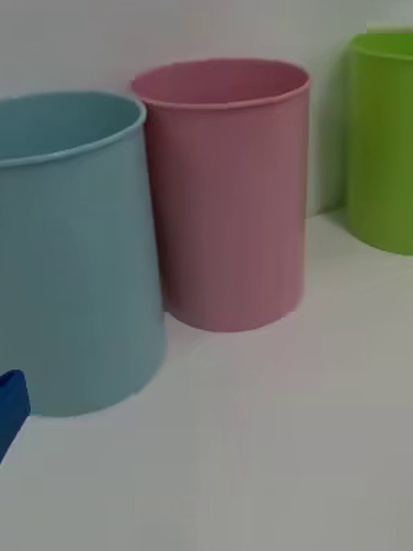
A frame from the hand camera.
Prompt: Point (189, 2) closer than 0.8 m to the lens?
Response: yes

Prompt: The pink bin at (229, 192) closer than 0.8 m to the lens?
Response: yes

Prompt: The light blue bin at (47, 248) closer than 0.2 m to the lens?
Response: no

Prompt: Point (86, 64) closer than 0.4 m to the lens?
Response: no

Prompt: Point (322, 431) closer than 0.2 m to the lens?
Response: no

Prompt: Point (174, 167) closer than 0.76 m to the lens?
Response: yes

